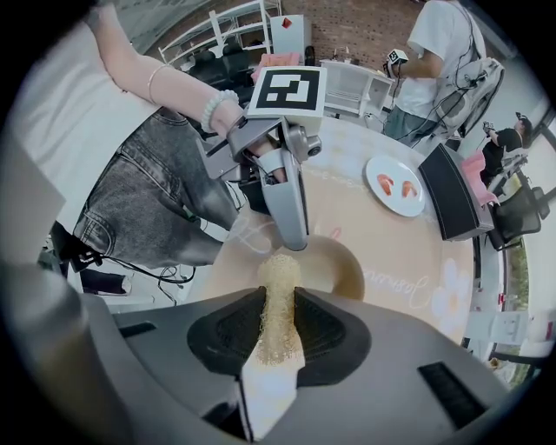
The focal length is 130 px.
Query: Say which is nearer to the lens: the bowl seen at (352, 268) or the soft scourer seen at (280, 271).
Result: The soft scourer is nearer the lens.
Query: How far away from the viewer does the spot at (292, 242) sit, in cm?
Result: Somewhere near 14.6 cm.
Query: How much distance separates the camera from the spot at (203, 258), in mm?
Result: I'd estimate 400 mm.
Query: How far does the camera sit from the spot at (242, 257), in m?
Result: The depth is 0.204 m.
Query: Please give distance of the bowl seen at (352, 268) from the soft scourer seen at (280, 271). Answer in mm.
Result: The distance is about 95 mm.
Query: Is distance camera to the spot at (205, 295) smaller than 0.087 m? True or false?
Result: False
